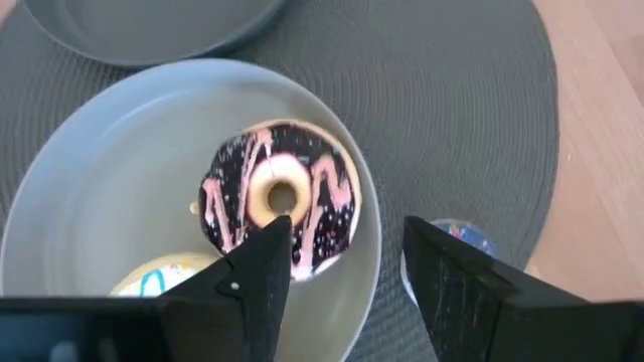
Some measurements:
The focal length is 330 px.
- After exchanging the two side halves of this picture, would the right half contain the cream-white donut at pixel column 166, row 277?
[1] yes
[2] no
- [1]
- Looking at a see-through print of this image from the printed side, is the chocolate donut at pixel column 303, row 191 to the right or left of the cream-white donut at pixel column 166, row 277?
[1] right
[2] left
- [1]
